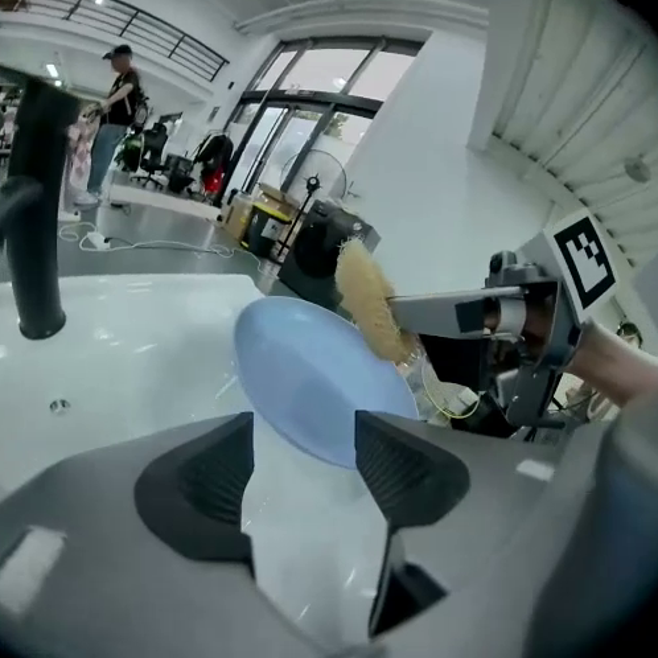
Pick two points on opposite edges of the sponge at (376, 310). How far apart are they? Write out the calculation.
Actual size ≈ 9.5 cm
Edges: (339, 254), (408, 358)
Apparent size = √((408 - 339)² + (358 - 254)²) = 125 px
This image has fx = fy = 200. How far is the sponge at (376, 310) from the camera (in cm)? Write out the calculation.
Distance from the camera = focal length · actual size / apparent size = 200 · 9.5 / 125 = 15.2 cm
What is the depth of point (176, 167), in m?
3.143
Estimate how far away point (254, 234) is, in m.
2.051
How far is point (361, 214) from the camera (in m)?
2.113
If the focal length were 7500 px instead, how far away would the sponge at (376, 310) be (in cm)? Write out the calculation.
Distance from the camera = focal length · actual size / apparent size = 7500 · 9.5 / 125 = 570.0 cm
